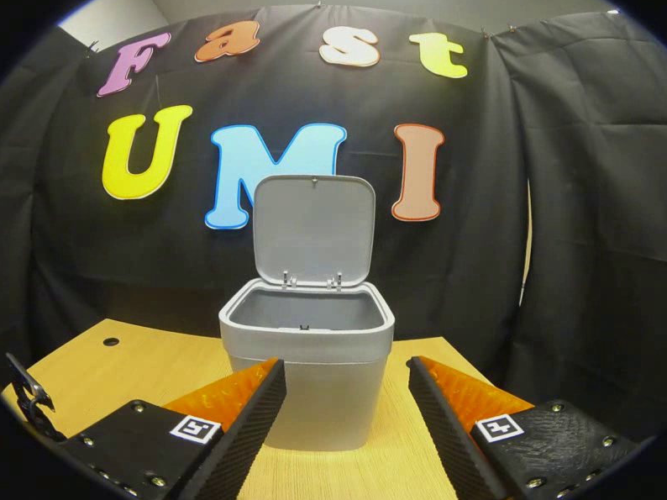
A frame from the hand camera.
the lid est. width: 7.4 inches.
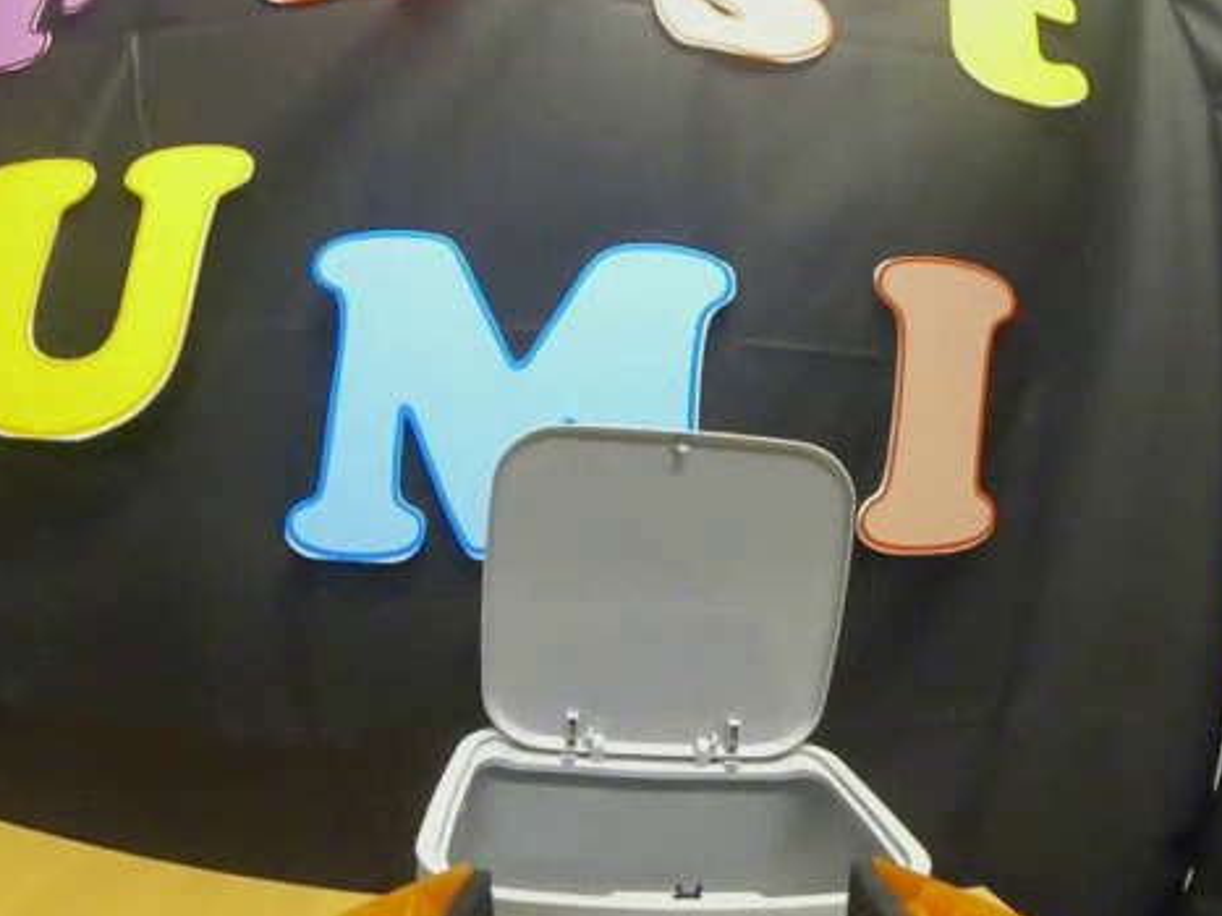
the open lid est. width: 7.4 inches.
